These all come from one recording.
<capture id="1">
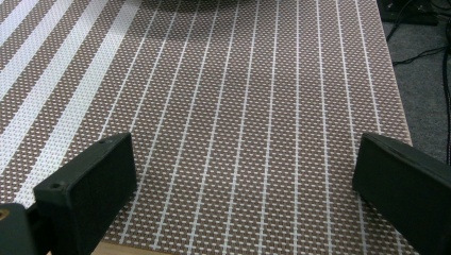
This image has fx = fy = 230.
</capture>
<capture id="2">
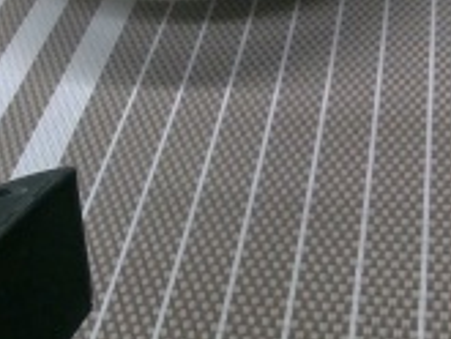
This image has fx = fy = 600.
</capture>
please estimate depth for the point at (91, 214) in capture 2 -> Roughly 6 in.
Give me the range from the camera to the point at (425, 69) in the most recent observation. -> Around 6 in.
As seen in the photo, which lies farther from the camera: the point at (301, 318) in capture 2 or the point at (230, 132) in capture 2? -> Looks like the point at (230, 132) in capture 2.
